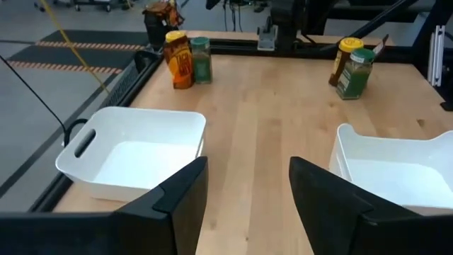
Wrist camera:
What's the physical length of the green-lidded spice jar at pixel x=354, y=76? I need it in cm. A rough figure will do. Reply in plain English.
around 11 centimeters
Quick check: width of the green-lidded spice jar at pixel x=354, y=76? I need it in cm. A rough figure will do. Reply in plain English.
Something like 5 centimeters.
